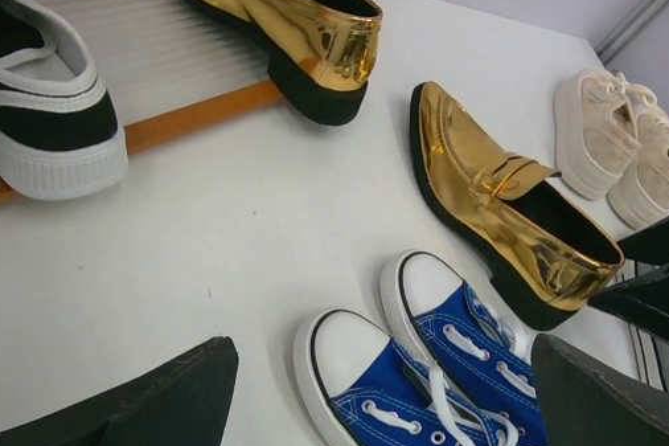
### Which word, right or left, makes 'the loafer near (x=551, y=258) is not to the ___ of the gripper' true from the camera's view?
left

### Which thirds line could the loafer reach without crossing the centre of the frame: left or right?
right

